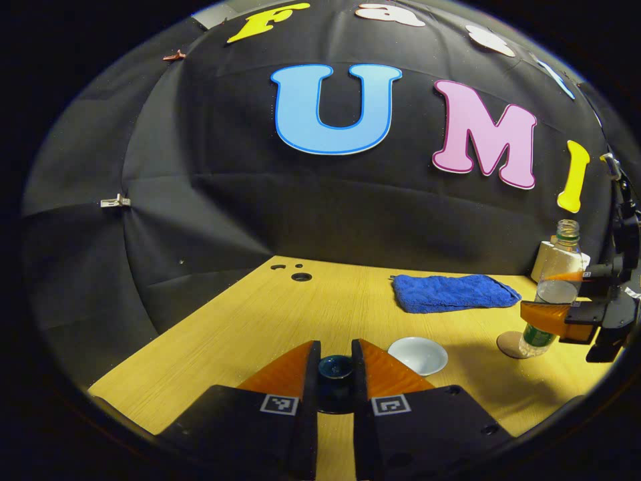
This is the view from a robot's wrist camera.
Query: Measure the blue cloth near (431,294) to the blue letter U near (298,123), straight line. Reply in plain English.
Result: Approximately 57.3 centimetres.
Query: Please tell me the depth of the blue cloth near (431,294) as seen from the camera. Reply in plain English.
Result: The depth is 45.3 centimetres.
